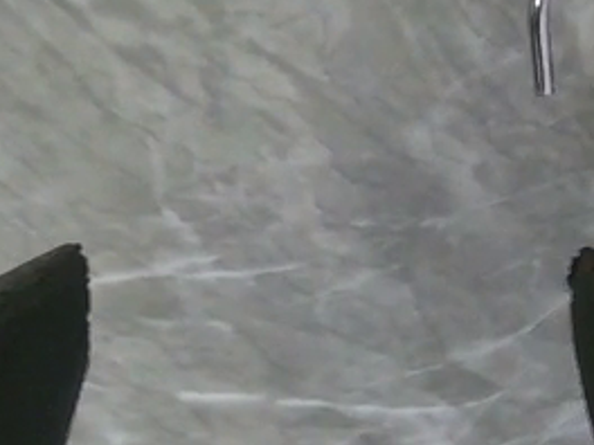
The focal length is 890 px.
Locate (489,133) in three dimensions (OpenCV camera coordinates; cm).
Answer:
(5.0, -2.3, 22.7)

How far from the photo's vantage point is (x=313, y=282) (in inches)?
9.87

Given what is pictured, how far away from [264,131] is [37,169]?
2.39 inches

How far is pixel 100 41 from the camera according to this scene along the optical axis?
0.715ft

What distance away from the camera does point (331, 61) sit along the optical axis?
219 mm

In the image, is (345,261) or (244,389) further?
(244,389)

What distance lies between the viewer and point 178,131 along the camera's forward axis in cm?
22.9

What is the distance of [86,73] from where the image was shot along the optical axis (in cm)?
22.2

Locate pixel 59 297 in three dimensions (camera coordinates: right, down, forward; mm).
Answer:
(-36, 11, 139)

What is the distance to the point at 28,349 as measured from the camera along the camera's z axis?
12.7 centimetres

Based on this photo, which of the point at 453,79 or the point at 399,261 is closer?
the point at 453,79

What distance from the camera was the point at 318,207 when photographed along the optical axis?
0.239 metres

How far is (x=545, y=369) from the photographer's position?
10.39 inches

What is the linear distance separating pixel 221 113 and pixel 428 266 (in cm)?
7.2

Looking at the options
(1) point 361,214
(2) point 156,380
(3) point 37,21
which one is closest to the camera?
(3) point 37,21

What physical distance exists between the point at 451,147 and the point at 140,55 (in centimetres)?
8.2

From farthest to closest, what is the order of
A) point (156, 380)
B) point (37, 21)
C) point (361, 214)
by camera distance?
1. point (156, 380)
2. point (361, 214)
3. point (37, 21)

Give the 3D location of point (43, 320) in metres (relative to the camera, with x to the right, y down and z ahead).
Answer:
(-0.036, 0.014, 0.132)

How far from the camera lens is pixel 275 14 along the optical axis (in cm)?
21.3

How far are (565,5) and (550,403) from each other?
0.125 m

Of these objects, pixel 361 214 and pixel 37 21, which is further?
pixel 361 214

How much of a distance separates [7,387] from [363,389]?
0.532 feet

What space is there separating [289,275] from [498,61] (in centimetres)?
8.3
